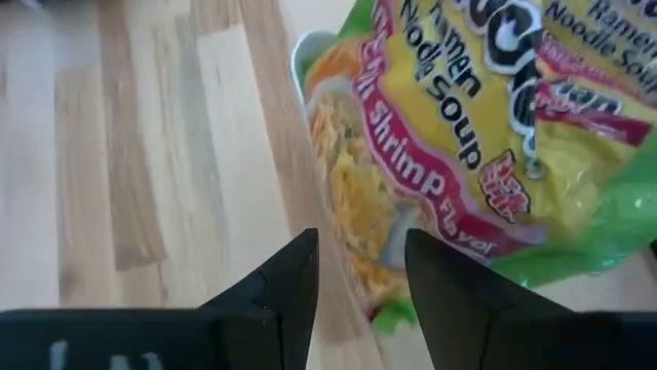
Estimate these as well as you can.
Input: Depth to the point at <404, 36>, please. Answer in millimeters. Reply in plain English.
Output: From the viewpoint of this photo, the point at <404, 36> is 114 millimeters away.
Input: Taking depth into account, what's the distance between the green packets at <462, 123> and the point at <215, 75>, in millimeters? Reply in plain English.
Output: Going straight from the green packets at <462, 123> to the point at <215, 75> covers 243 millimeters.
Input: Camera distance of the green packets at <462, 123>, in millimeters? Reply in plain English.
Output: The scene depth at the green packets at <462, 123> is 97 millimeters.
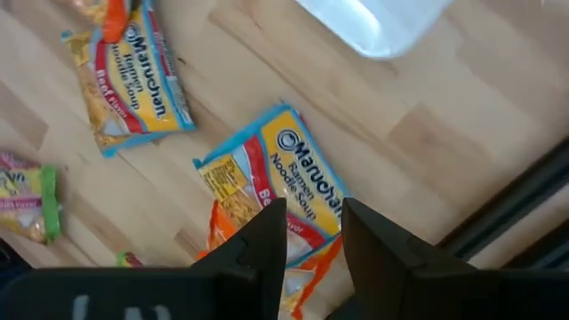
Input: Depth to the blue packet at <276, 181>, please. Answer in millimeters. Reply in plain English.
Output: From the viewpoint of this photo, the blue packet at <276, 181> is 263 millimeters away.
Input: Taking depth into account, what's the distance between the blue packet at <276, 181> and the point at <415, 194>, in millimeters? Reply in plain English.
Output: Going straight from the blue packet at <276, 181> to the point at <415, 194> covers 134 millimeters.
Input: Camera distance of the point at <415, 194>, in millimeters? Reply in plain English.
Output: The scene depth at the point at <415, 194> is 275 millimeters.
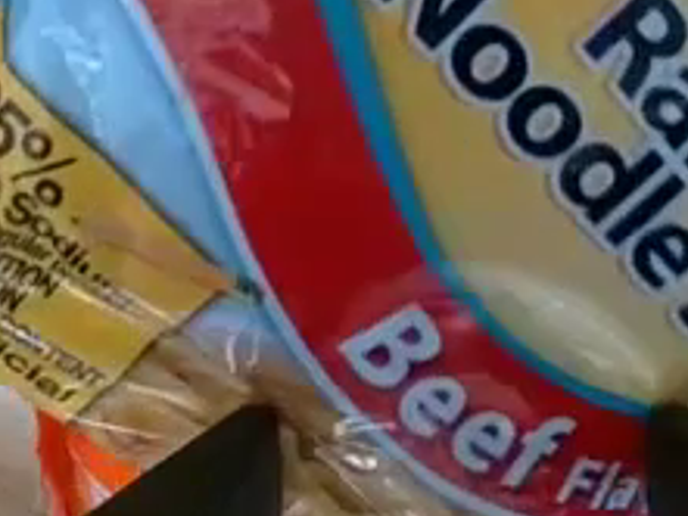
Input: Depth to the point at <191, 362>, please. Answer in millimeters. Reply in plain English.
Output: From the viewpoint of this photo, the point at <191, 362> is 100 millimeters away.
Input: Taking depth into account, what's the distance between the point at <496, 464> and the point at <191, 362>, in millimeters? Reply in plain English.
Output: Going straight from the point at <496, 464> to the point at <191, 362> covers 33 millimeters.
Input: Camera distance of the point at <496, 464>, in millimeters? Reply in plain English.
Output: The scene depth at the point at <496, 464> is 103 millimeters.
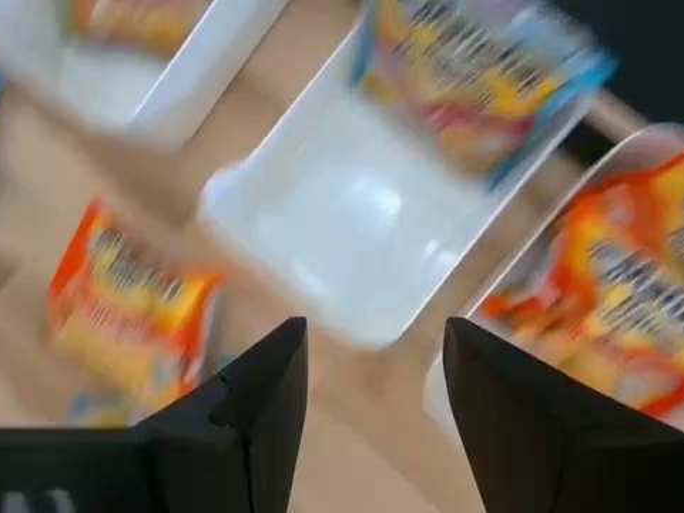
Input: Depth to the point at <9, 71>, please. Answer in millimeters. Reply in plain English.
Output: From the viewpoint of this photo, the point at <9, 71> is 361 millimeters away.
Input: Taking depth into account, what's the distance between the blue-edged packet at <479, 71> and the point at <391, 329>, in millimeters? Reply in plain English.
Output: Going straight from the blue-edged packet at <479, 71> to the point at <391, 329> covers 148 millimeters.
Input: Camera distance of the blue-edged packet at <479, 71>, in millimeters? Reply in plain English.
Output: The scene depth at the blue-edged packet at <479, 71> is 250 millimeters.
